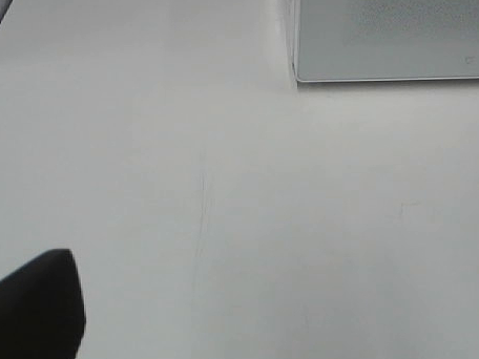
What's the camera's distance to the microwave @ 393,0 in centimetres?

47.6 cm

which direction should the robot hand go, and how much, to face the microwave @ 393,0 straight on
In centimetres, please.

10.0 cm right, 3.2 cm up

